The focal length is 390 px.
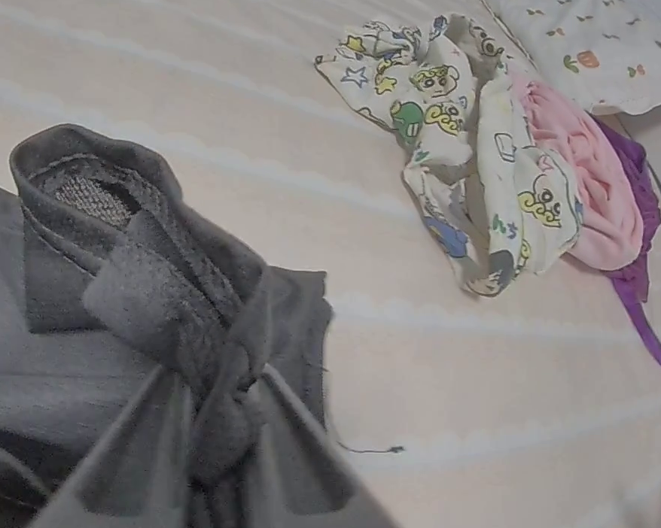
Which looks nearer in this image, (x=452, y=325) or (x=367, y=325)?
(x=367, y=325)

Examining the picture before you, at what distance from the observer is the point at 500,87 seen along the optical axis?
0.31 metres

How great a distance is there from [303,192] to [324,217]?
0.067ft

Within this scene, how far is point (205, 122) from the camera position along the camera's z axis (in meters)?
0.22

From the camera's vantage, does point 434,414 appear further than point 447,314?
No

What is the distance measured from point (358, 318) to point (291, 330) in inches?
2.07

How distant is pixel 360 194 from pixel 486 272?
0.316 ft

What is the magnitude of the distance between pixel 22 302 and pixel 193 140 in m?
0.14

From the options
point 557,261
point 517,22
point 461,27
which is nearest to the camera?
point 461,27

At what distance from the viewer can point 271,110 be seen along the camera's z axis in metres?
0.26

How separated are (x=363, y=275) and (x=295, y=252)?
1.79 inches

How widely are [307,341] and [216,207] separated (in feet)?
0.28

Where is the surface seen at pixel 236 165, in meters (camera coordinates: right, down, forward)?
(-0.055, -0.058, 0.222)

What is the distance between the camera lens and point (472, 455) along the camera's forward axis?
229 millimetres

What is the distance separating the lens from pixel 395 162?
30.8 centimetres

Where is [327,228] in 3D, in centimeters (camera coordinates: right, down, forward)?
(-0.2, -2.1, 23.9)

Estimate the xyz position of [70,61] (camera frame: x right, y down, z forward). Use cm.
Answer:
(-16.0, -12.4, 18.5)

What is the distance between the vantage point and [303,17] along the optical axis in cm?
35.5

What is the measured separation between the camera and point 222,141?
22.5cm

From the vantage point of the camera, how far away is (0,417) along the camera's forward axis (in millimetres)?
97

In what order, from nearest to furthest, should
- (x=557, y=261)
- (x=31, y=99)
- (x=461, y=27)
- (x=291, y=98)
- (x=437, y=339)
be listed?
(x=31, y=99) → (x=437, y=339) → (x=291, y=98) → (x=461, y=27) → (x=557, y=261)

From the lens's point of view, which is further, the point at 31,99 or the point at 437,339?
the point at 437,339

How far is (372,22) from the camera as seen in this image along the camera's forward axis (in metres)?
0.43
